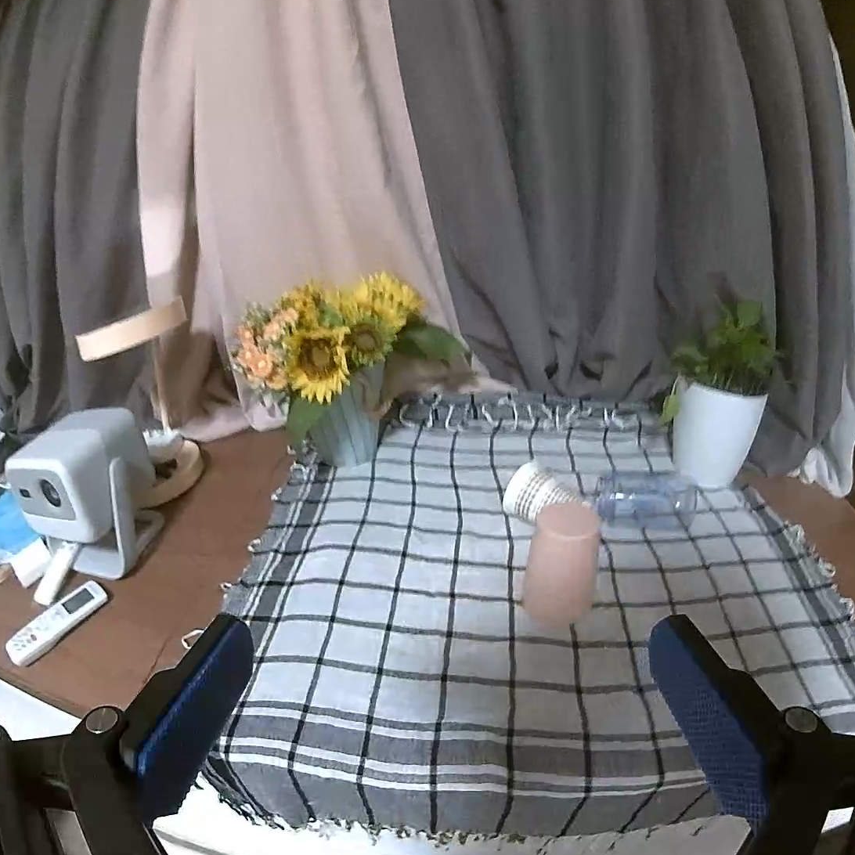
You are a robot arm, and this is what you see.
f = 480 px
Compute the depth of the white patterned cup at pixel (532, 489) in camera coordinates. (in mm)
Looks like 556 mm.
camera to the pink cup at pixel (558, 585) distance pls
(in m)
Roughly 0.432 m.
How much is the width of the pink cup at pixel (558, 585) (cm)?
6.5 cm or so.
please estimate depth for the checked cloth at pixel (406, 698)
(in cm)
Its depth is about 38.7 cm.
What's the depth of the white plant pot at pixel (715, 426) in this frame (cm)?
58.9 cm or so.
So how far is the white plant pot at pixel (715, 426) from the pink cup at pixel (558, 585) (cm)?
Looks like 35.4 cm.
